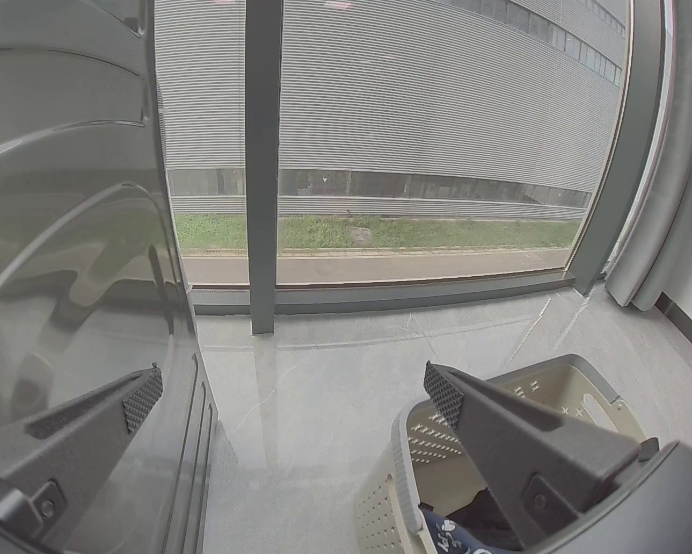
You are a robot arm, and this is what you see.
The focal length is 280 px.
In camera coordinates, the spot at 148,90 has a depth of 7 inches.
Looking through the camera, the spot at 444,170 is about 32 inches away.
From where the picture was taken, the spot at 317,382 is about 28 inches away.
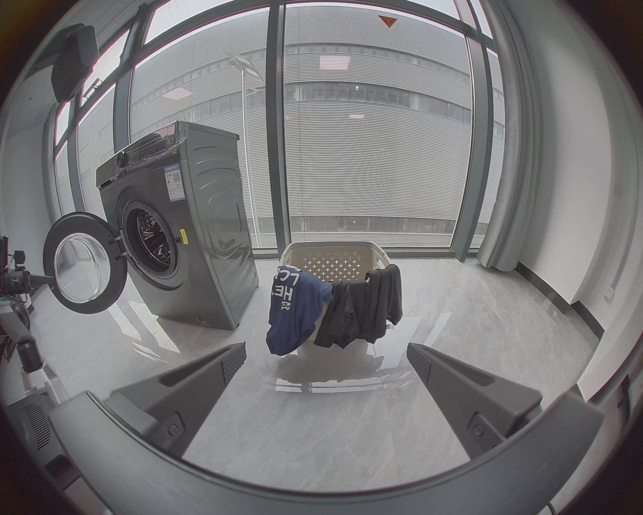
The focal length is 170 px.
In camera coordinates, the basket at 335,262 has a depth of 31 inches.
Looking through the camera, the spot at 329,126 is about 39 inches away.
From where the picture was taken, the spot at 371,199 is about 48 inches away.
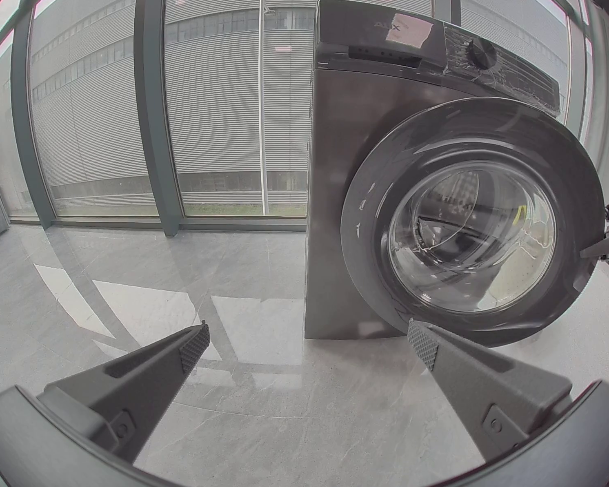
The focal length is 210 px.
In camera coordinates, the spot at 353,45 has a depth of 9 inches.
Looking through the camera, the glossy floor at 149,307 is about 29 inches away.
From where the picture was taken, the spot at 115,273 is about 33 inches away.
